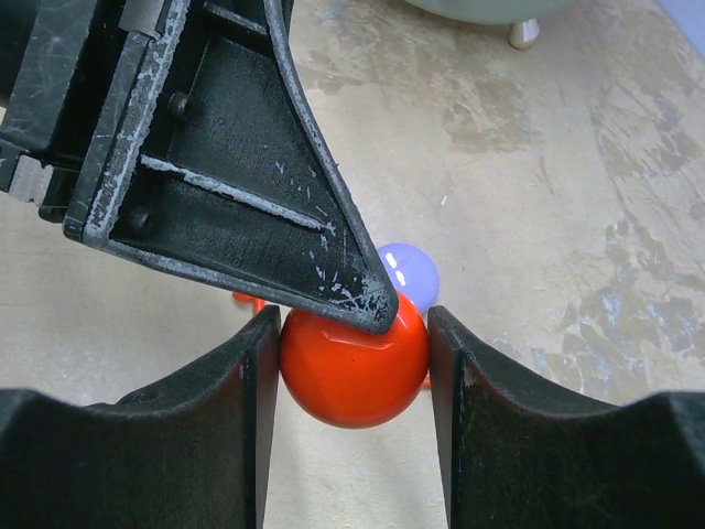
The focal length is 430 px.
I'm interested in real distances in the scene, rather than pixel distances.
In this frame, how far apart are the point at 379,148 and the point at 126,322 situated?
0.208 meters

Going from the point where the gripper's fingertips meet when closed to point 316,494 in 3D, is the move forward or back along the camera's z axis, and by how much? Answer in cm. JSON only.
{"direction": "forward", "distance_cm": 8.3}

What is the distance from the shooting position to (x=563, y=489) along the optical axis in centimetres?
5.3

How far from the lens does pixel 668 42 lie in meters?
0.424

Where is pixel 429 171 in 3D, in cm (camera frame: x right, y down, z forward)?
(5.1, -7.4, 32.2)

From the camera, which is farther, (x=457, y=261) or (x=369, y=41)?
(x=369, y=41)

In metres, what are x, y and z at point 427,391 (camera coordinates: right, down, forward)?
(0.041, 0.073, 0.261)

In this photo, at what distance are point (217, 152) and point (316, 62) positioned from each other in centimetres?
27.2

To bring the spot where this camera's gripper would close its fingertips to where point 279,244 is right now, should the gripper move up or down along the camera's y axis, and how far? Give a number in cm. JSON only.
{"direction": "up", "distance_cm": 2.3}

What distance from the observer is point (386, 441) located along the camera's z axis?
24.8 cm

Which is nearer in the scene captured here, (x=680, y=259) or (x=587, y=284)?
(x=587, y=284)

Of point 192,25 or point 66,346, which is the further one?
point 66,346

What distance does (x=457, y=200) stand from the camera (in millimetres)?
316

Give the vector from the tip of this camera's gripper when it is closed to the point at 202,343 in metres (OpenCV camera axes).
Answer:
(-0.092, 0.027, 0.104)

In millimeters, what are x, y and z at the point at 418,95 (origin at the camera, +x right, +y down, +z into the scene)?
(47, -141, 349)

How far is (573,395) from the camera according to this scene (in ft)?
0.247

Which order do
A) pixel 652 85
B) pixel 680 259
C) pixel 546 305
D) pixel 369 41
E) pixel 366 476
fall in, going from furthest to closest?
pixel 652 85 > pixel 369 41 > pixel 680 259 > pixel 546 305 > pixel 366 476

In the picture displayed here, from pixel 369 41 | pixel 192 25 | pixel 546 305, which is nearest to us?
pixel 192 25

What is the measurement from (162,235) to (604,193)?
337mm

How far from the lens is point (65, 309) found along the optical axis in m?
0.250

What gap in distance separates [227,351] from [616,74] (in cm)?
44.4

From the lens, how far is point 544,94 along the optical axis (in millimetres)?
371

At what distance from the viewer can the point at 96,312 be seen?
252 millimetres

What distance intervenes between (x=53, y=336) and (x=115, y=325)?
0.033 m

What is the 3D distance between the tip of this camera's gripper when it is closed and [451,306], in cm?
14.8

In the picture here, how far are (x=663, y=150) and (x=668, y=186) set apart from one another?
38 millimetres

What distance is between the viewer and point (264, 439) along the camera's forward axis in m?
0.106
